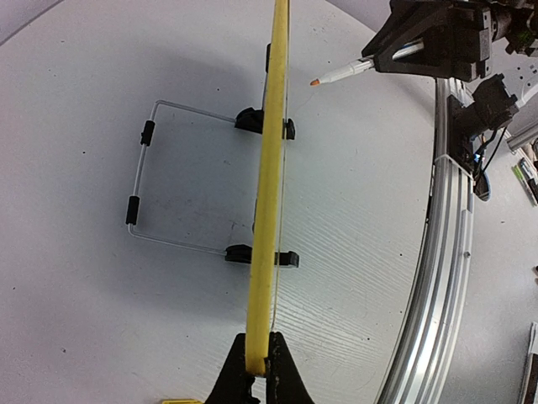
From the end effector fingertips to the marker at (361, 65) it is 19 cm.
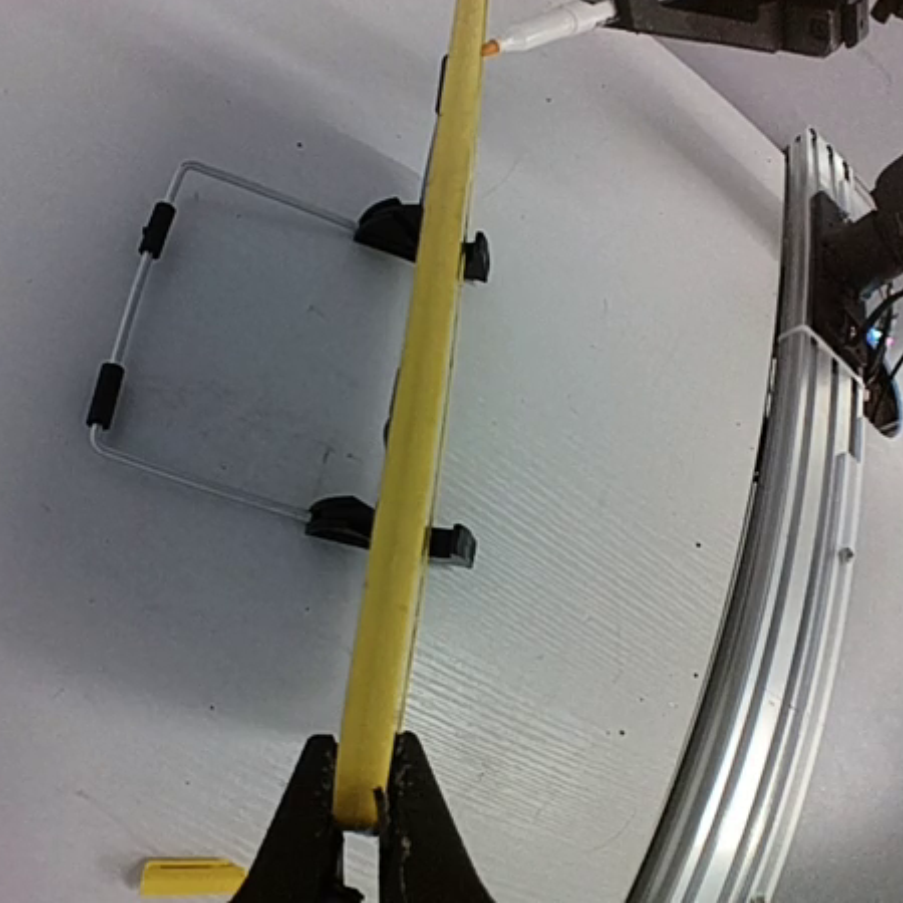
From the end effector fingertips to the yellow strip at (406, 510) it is 4 cm.
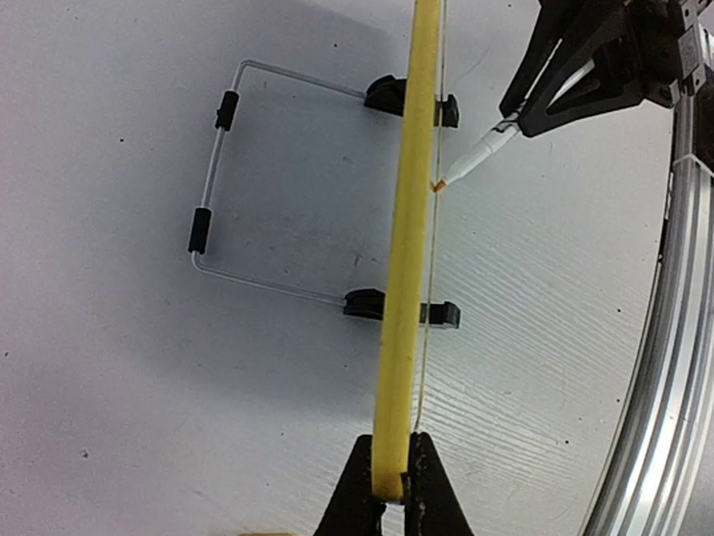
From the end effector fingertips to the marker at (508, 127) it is 17 cm.
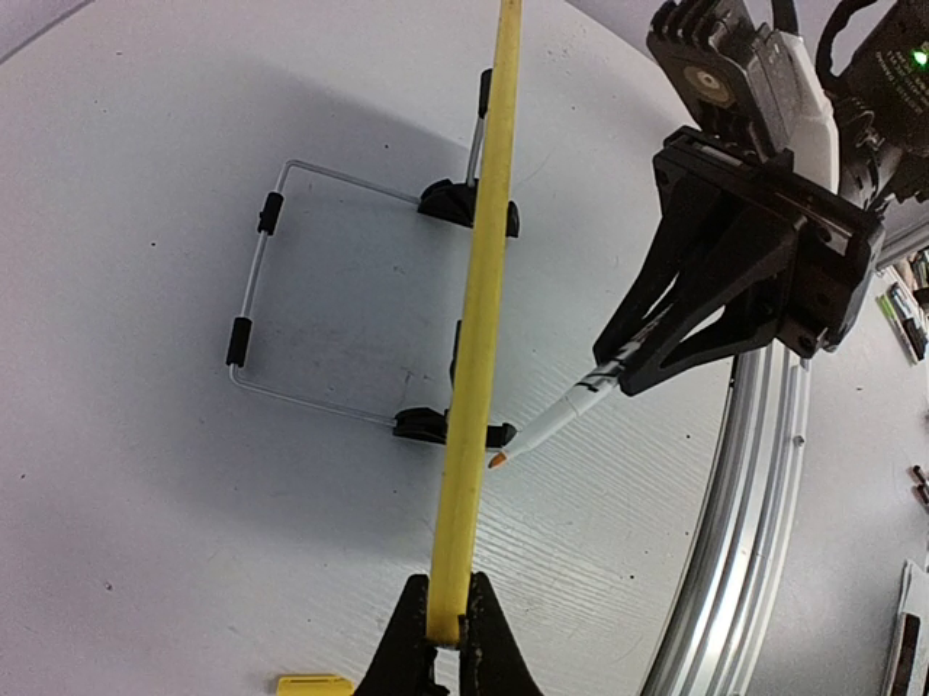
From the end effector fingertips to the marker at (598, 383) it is 10 cm.
